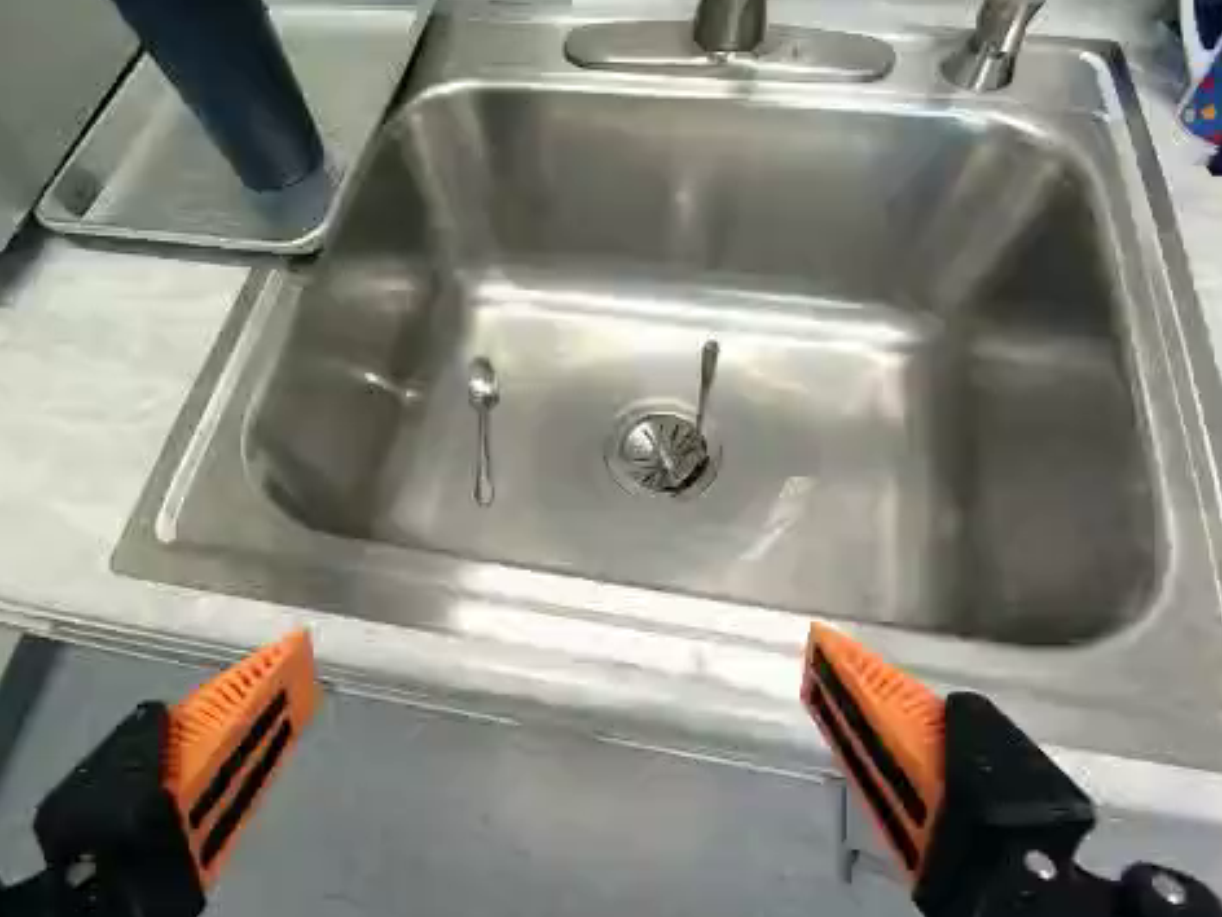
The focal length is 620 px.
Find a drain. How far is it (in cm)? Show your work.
Position in the image: (653, 452)
Endpoints: (607, 450), (718, 450)
Size in pixels = 718 − 607 = 111 px
Actual size ≈ 11.0 cm
Distance = focal length × actual size ÷ size in pixels = 620 × 11.0 ÷ 111 = 61.4 cm
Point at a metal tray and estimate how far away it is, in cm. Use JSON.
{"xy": [143, 177], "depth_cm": 49.9}
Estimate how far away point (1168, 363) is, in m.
0.372
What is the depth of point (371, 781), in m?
1.127
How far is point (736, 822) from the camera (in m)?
1.070
